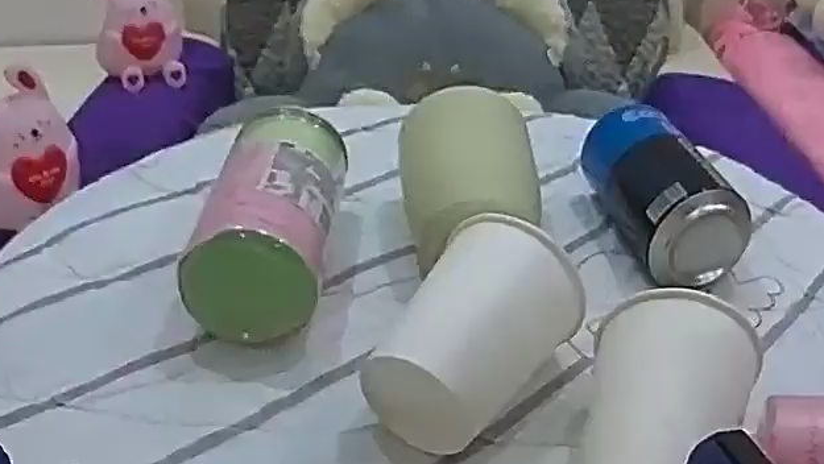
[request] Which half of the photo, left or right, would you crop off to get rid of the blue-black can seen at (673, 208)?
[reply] right
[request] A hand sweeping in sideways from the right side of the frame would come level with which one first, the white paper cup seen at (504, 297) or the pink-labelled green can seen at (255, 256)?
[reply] the white paper cup
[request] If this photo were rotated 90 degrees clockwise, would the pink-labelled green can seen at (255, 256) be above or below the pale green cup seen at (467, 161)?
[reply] above
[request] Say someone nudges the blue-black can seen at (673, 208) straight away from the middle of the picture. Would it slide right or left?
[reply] right
